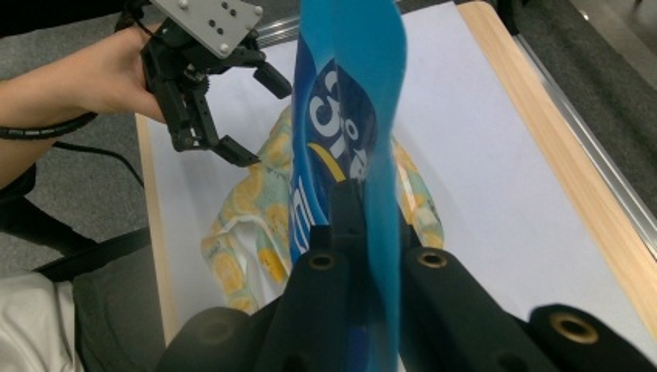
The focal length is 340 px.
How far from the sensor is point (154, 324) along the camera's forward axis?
0.49 metres

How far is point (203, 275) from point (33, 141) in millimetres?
224

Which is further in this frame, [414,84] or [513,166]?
[414,84]

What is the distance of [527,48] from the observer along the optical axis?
4.301 ft

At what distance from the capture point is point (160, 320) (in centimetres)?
49.0

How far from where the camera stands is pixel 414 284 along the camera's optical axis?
0.219ft

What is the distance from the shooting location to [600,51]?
1.30m

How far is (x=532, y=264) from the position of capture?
399 mm

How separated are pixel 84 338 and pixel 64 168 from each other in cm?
99.0

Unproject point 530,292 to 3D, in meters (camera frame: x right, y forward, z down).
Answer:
(0.235, 0.388, 0.124)

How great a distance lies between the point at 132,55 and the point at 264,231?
8.29 inches

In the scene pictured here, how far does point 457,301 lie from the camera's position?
0.195 feet

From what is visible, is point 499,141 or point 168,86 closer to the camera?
point 168,86

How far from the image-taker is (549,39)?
132.1 centimetres

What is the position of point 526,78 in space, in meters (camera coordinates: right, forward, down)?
(0.300, 0.506, -0.162)

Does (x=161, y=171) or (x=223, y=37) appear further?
(x=161, y=171)

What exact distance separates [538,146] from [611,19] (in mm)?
1370

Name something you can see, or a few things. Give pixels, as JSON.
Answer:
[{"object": "pouch", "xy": [349, 115]}]
